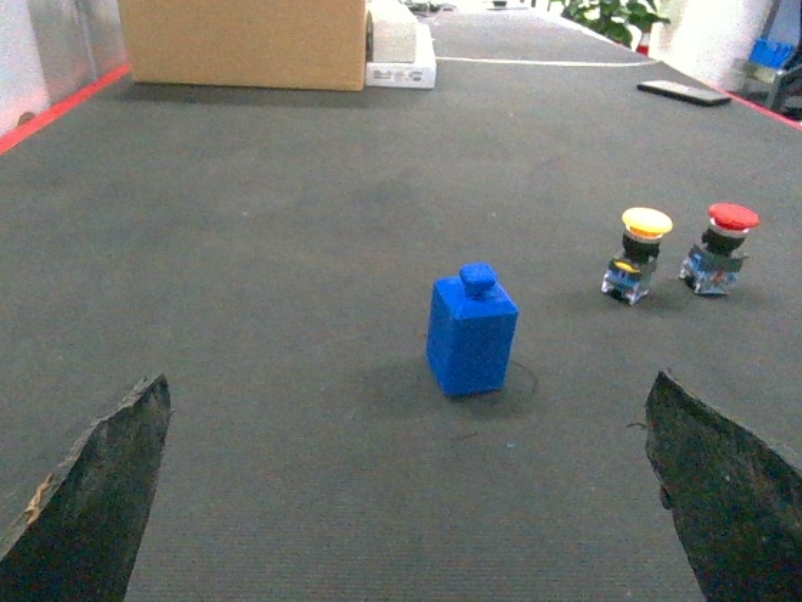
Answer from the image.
Query: If this photo were printed on thin paper, held up to a light and viewed from the back, on which side would the yellow button near (648, 222) be: left or right?
Result: left
Query: To remove the yellow button near (648, 222) from the shot by discarding one half, left or right, which half goes?
Result: right
Query: If this photo were printed on thin paper and viewed from the front, which side would the red button near (736, 218) be on, left or right?
Result: right
